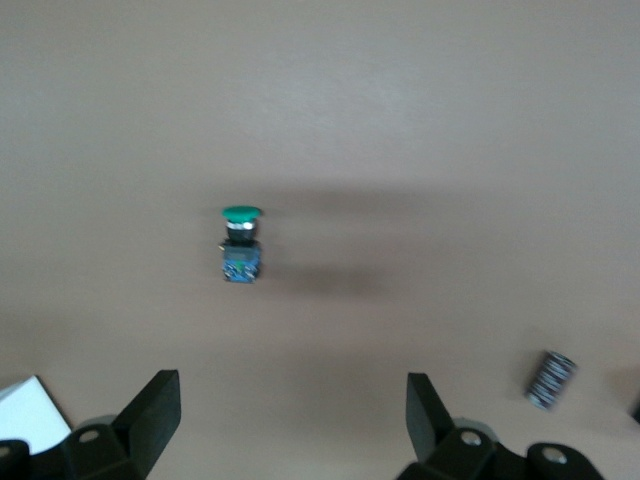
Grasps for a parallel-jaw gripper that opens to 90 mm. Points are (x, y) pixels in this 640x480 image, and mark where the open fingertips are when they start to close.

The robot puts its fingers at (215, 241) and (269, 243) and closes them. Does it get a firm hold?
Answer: Yes

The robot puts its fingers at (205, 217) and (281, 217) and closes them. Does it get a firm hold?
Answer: Yes

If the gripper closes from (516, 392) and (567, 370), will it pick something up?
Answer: No

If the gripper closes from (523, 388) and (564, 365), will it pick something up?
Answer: No

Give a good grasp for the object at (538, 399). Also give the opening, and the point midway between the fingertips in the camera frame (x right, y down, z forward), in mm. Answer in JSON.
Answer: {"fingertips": [[520, 400], [576, 354]], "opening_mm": 84, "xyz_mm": [264, 160, 450]}

